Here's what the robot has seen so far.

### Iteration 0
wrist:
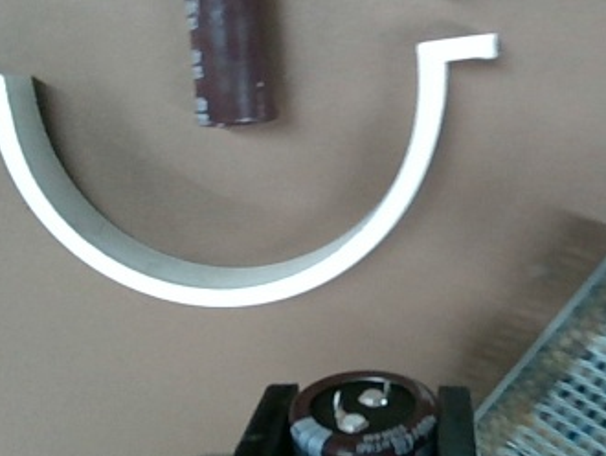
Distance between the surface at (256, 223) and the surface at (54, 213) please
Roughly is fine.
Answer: About 7 cm.

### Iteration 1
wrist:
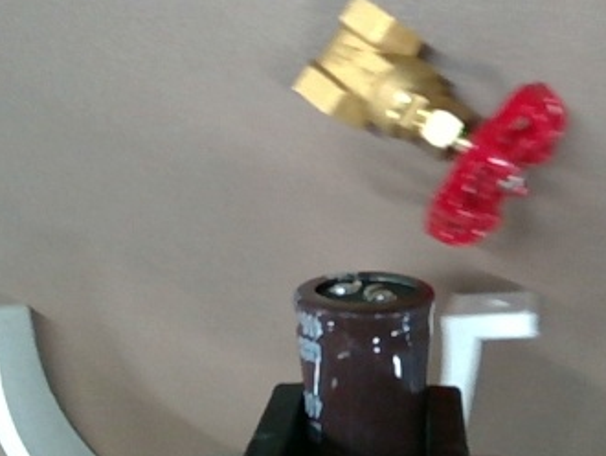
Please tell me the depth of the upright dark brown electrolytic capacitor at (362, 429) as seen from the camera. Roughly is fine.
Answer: About 14 cm.
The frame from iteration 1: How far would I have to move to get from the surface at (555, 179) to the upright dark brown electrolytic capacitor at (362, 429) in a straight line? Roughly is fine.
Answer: About 11 cm.
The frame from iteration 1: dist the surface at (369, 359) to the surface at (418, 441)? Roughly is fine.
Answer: About 2 cm.

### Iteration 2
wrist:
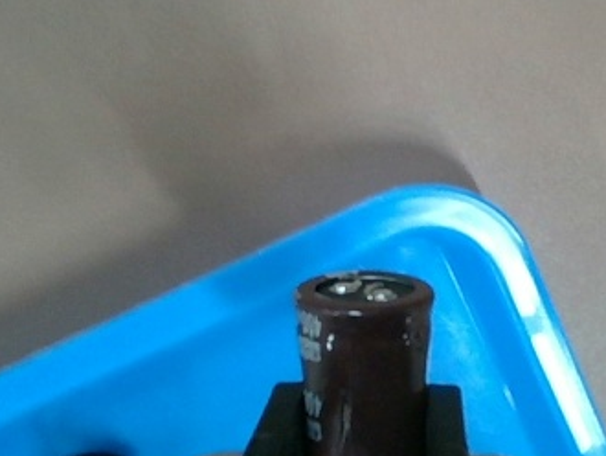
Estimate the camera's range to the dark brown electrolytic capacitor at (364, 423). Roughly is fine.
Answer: About 14 cm.
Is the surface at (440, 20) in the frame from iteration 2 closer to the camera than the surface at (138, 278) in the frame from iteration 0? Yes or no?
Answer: Yes.
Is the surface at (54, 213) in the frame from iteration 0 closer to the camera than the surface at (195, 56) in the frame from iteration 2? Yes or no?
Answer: No.
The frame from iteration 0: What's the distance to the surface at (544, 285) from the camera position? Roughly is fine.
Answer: About 27 cm.
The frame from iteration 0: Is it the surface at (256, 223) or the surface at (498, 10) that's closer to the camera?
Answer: The surface at (498, 10).
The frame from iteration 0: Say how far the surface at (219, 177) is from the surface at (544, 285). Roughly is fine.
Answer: About 13 cm.
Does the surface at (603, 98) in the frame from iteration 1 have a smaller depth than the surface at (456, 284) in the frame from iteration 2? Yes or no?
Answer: Yes.
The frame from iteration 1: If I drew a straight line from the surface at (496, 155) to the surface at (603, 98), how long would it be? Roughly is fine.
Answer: About 6 cm.
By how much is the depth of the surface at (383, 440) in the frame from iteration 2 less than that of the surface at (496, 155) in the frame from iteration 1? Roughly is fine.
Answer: 3 cm.
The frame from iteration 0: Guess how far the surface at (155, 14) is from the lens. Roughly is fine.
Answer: About 27 cm.
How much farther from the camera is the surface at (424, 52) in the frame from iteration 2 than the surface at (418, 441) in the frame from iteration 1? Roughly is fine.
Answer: 8 cm.
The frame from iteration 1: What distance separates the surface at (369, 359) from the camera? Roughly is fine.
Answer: About 14 cm.
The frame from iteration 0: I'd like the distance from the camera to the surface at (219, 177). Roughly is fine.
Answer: About 28 cm.
